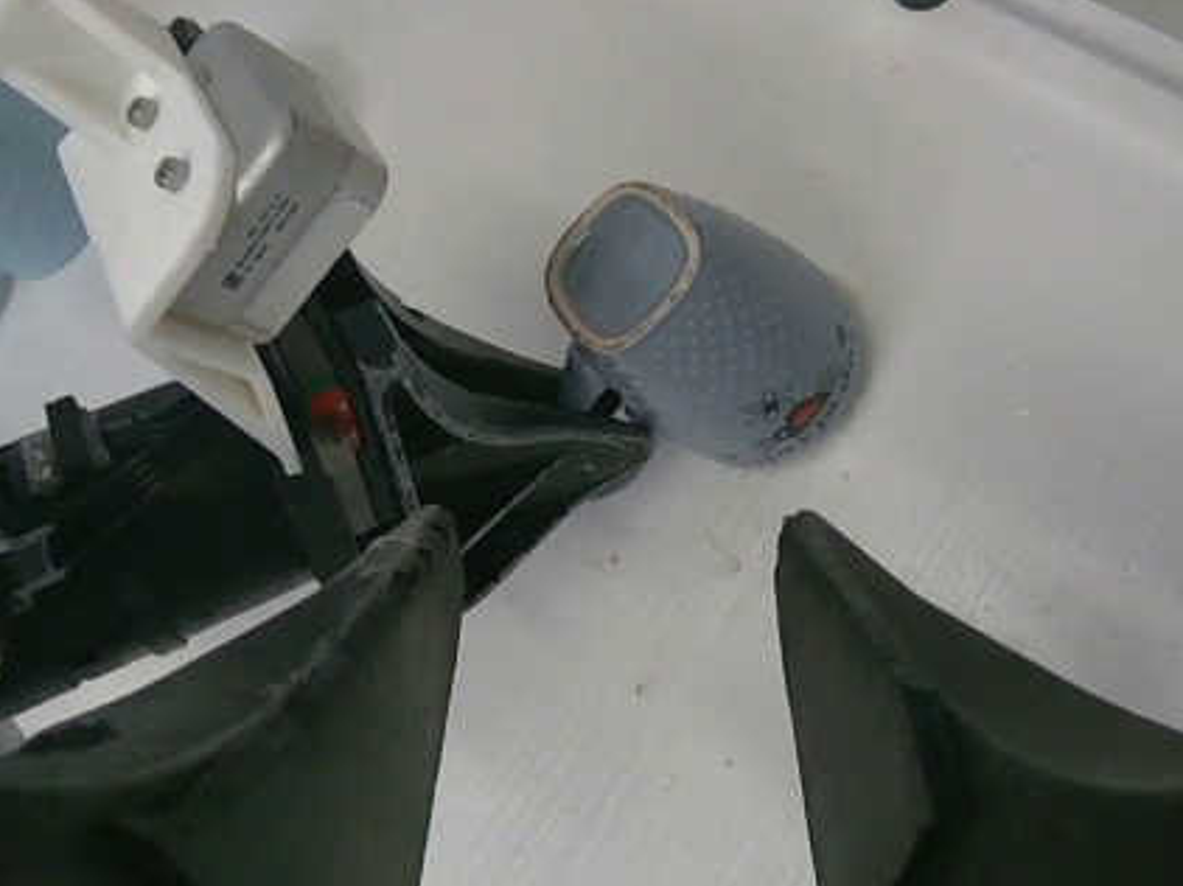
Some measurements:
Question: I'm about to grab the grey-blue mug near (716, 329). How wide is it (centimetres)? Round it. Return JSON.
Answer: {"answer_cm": 6}

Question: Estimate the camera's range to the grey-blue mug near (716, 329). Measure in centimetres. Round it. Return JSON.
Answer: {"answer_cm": 28}

